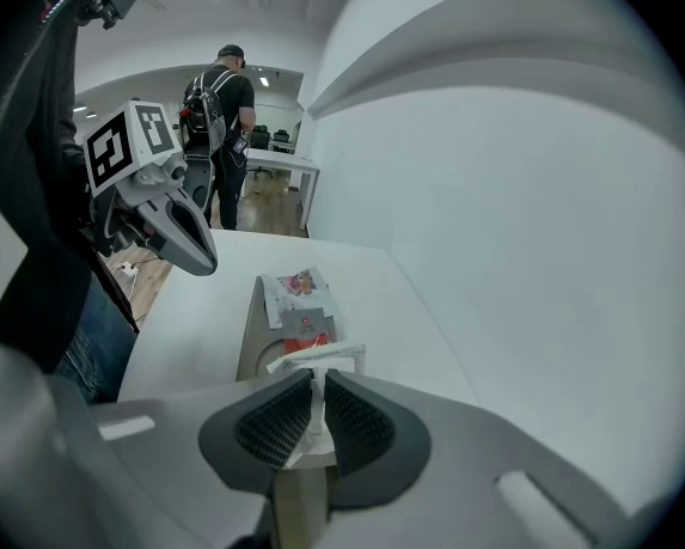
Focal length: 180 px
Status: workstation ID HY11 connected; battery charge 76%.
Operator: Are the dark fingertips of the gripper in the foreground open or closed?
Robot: The gripper is closed.
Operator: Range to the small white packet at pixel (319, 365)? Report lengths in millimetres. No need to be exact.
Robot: 117 mm.
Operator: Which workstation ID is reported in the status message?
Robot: HY11
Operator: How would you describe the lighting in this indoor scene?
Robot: Bright and fairly even
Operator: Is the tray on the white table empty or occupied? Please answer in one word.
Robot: Occupied
